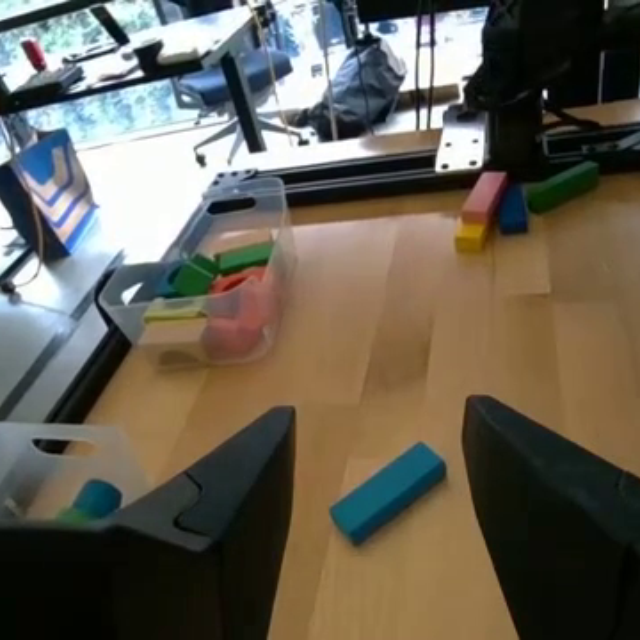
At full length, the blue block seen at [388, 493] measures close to 7.9 centimetres.
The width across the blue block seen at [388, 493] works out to 2.9 centimetres.
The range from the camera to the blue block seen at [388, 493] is 35.2 centimetres.
